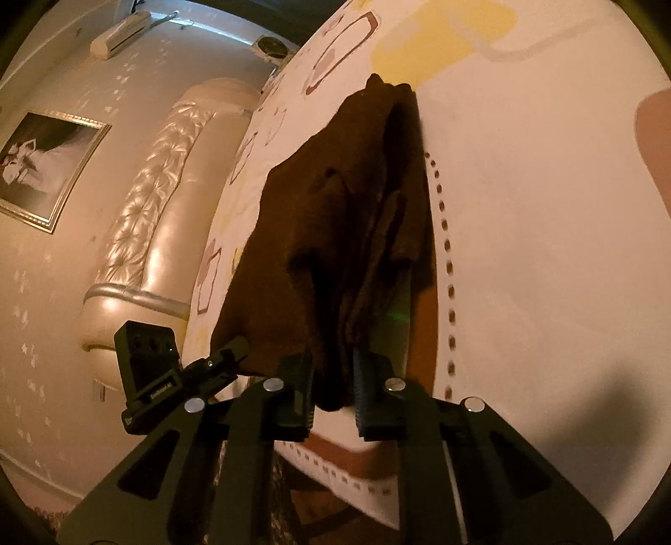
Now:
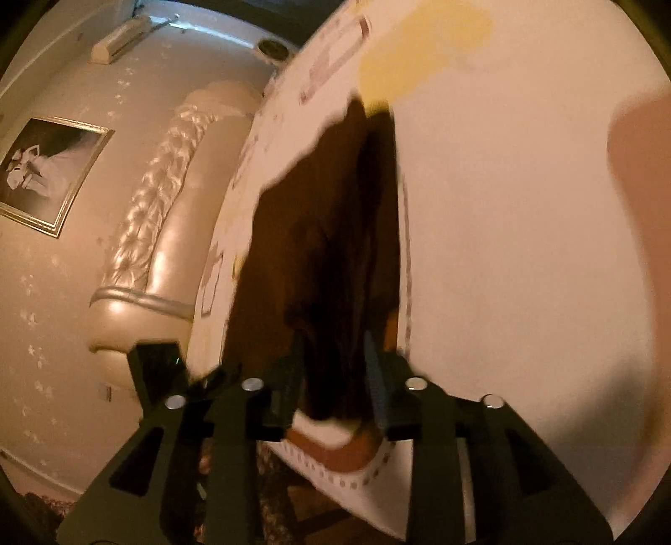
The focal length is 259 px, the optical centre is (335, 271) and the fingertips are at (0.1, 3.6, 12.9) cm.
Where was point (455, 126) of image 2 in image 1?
[485, 111]
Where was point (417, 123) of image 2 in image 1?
[443, 109]
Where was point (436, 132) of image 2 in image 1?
[465, 116]
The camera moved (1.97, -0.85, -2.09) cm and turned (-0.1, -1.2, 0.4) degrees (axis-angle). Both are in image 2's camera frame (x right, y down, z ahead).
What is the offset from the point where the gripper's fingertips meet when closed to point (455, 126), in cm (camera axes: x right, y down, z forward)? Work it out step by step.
Match in image 1: (485, 111)
Lens distortion: too large to triangulate
Estimated depth ≈ 14.4 cm
Right of the camera ≈ 8.3 cm
Down from the camera ≈ -10.0 cm
From the fingertips = (right, down, depth) − fingertips = (8.3, -10.0, 14.4) − (0.1, 3.6, 12.9) = (8.2, -13.6, 1.5) cm
Between the fingers? no
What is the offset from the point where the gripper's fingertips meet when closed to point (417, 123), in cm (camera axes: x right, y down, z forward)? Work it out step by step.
Match in image 1: (443, 109)
Lens distortion: too large to triangulate
Estimated depth ≈ 17.8 cm
Right of the camera ≈ 6.7 cm
Down from the camera ≈ -12.0 cm
From the fingertips = (right, down, depth) − fingertips = (6.7, -12.0, 17.8) − (0.1, 3.6, 12.9) = (6.6, -15.6, 4.9) cm
Between the fingers? no
